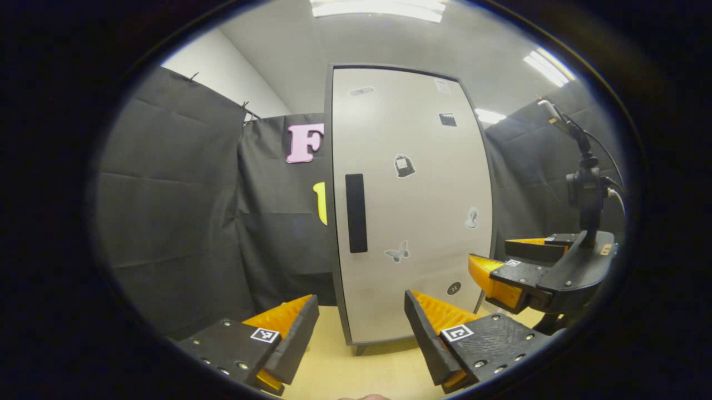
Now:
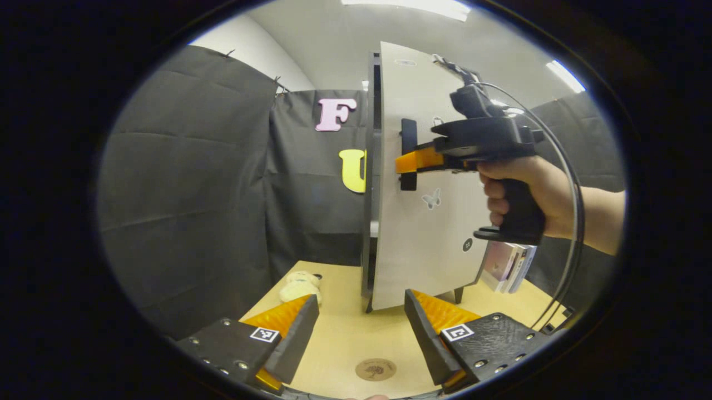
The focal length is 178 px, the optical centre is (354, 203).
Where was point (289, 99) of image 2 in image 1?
[257, 127]
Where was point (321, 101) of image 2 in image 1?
[291, 128]
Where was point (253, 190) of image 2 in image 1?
[226, 233]
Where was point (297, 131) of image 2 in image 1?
[267, 165]
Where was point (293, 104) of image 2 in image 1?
[261, 133]
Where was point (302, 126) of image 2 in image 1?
[272, 158]
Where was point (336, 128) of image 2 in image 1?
[308, 158]
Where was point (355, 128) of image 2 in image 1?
[326, 157]
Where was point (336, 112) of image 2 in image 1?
[307, 140]
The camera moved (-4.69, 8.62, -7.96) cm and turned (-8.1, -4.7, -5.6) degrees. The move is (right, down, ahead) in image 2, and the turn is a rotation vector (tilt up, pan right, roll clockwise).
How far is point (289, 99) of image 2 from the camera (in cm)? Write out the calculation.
Match in image 1: (257, 127)
Lens distortion: too large to triangulate
Depth ≈ 106.9 cm
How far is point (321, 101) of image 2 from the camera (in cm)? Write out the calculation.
Match in image 1: (291, 128)
Lens distortion: too large to triangulate
Depth ≈ 108.5 cm
